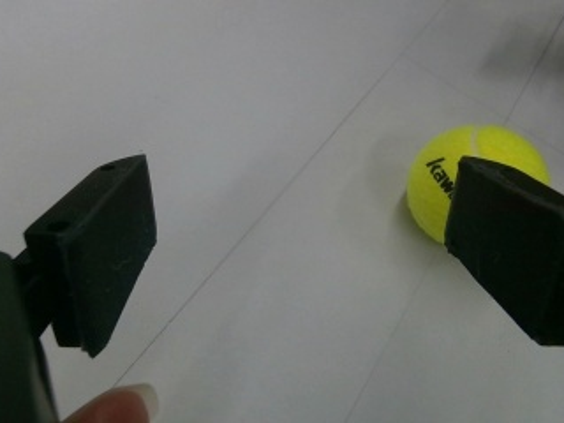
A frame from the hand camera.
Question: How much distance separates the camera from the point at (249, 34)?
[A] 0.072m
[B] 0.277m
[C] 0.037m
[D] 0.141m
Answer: [B] 0.277m

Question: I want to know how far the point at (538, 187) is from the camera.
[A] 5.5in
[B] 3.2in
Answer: [B] 3.2in

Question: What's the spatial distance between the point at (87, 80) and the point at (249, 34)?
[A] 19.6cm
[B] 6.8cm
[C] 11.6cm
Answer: [C] 11.6cm

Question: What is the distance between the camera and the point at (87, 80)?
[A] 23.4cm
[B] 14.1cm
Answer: [A] 23.4cm

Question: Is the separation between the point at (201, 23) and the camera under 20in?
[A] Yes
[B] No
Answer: [A] Yes

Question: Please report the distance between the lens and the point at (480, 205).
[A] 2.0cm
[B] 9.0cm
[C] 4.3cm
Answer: [B] 9.0cm

